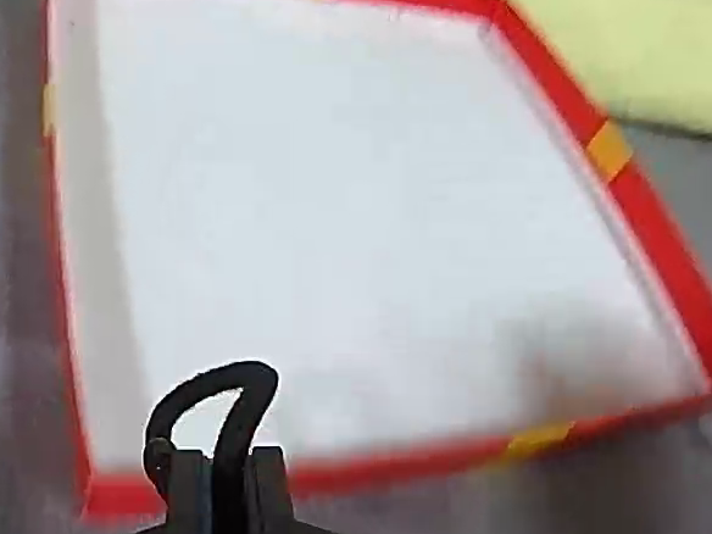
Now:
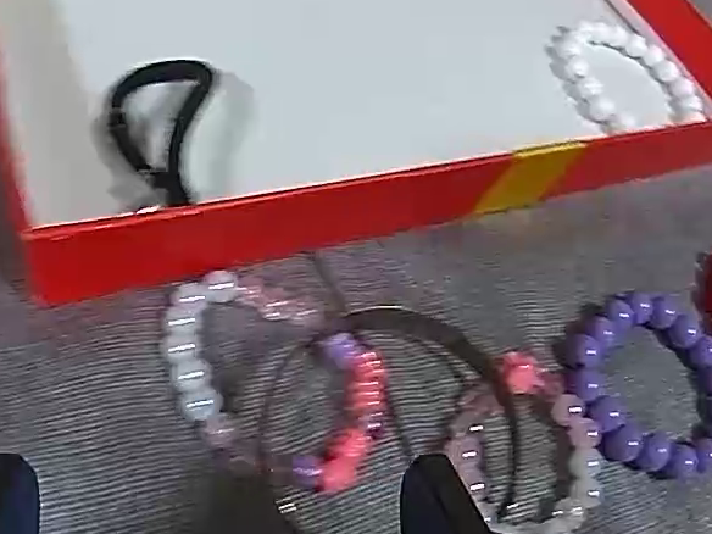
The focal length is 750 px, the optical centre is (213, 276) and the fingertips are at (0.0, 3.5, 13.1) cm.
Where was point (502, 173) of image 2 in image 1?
[501, 450]
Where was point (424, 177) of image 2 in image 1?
[433, 456]
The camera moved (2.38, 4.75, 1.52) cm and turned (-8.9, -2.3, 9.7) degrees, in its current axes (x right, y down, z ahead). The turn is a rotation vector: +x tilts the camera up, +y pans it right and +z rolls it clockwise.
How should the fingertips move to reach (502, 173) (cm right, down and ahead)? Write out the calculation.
In image 1: (501, 450)
Lens distortion: too large to triangulate
Estimated depth ≈ 18.9 cm
Right of the camera ≈ 7.8 cm
Down from the camera ≈ -2.8 cm
Offset = (right, down, depth) − fingertips = (7.8, -2.8, 18.9) − (0.0, 3.5, 13.1) = (7.8, -6.3, 5.8) cm
Between the fingers? no
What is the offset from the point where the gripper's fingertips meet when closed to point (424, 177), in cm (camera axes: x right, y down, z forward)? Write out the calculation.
In image 1: (433, 456)
Lens distortion: too large to triangulate
Estimated depth ≈ 17.8 cm
Right of the camera ≈ 5.2 cm
Down from the camera ≈ -2.4 cm
Offset = (right, down, depth) − fingertips = (5.2, -2.4, 17.8) − (0.0, 3.5, 13.1) = (5.2, -5.9, 4.7) cm
Between the fingers? no
